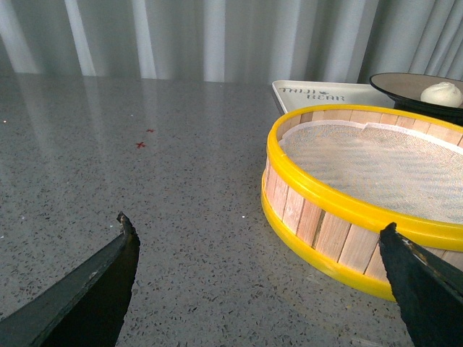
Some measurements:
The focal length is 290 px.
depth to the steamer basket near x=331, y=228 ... 0.19 m
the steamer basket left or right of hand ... right
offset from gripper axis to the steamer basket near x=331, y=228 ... 0.06 m to the right and 0.06 m down
